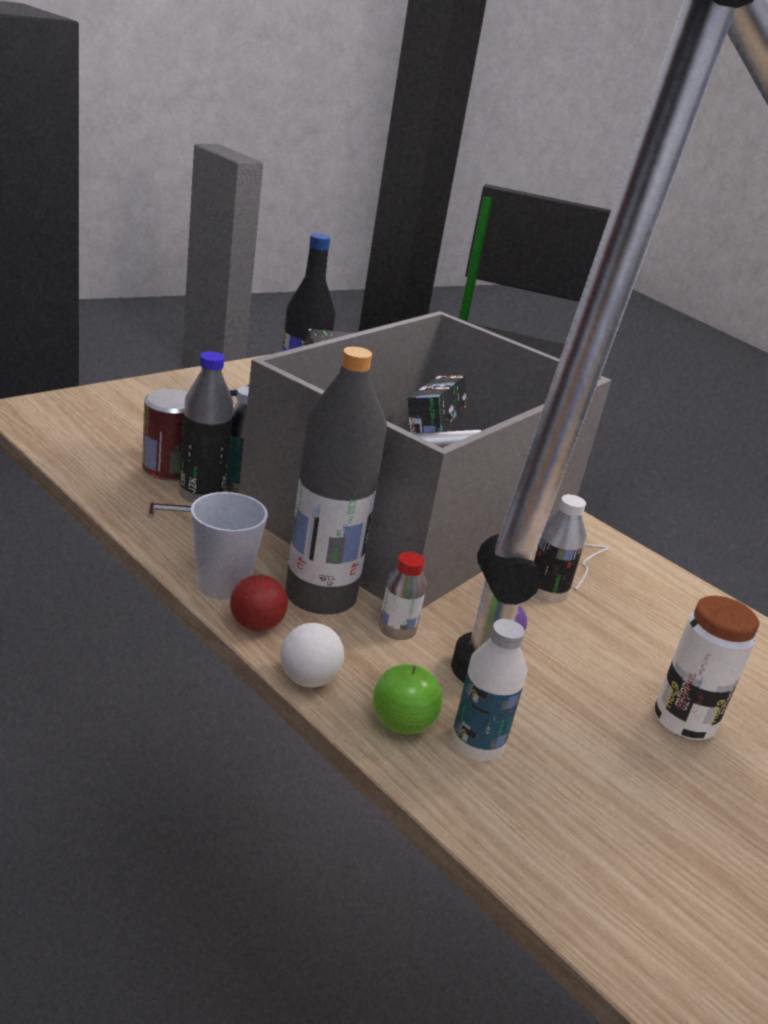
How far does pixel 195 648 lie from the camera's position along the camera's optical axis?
2072mm

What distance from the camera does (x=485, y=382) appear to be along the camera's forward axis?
145.5cm

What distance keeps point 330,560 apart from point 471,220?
385.3cm

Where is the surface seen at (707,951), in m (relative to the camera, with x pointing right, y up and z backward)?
(0.271, -0.368, -0.807)

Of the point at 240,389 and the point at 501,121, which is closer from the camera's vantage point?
the point at 240,389

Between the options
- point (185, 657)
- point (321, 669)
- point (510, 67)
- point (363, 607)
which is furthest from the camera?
point (510, 67)

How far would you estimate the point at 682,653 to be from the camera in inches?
39.75

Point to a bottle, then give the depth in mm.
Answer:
[560,550], 1191 mm

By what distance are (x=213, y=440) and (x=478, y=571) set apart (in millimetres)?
386

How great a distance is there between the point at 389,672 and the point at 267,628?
17.2 centimetres

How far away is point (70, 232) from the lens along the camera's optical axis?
2631 millimetres

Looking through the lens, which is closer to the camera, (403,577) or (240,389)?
(403,577)

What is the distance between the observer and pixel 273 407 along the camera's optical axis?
3.917ft

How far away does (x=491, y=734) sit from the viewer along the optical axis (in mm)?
944

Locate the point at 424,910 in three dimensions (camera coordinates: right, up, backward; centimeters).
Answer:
(6.7, -65.7, -158.9)

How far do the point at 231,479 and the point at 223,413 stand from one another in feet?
0.398

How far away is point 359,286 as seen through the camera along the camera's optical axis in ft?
14.674

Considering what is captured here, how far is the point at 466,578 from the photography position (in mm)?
1237
